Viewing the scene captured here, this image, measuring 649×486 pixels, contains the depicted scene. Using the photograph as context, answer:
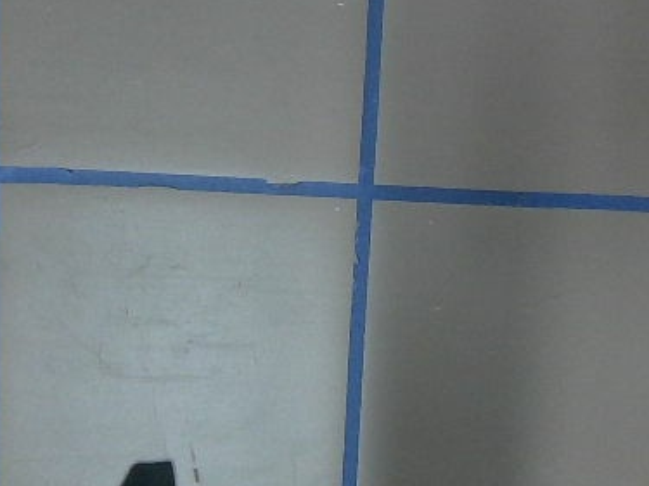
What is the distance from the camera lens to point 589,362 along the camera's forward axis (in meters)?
0.520

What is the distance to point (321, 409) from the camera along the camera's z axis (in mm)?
528

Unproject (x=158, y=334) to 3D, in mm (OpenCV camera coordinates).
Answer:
(-107, 60, 528)

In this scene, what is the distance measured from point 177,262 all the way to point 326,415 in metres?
0.139

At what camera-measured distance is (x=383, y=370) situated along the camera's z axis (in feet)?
1.721

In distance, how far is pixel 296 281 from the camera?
0.522m

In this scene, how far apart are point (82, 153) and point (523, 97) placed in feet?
0.917

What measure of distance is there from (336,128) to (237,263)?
106 millimetres

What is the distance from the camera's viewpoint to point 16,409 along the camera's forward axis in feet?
1.754

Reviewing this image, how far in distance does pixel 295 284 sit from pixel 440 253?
0.313ft

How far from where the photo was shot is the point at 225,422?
53.1 centimetres

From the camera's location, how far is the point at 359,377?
1.724 ft

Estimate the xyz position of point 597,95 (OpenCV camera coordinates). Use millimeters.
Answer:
(172, -92, 506)

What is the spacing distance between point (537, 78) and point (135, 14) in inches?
9.92

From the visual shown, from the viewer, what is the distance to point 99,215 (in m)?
0.523

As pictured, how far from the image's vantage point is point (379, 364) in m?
0.524

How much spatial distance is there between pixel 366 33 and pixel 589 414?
28.5 centimetres

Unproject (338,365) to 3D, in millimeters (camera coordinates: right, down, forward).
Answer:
(9, 80, 525)
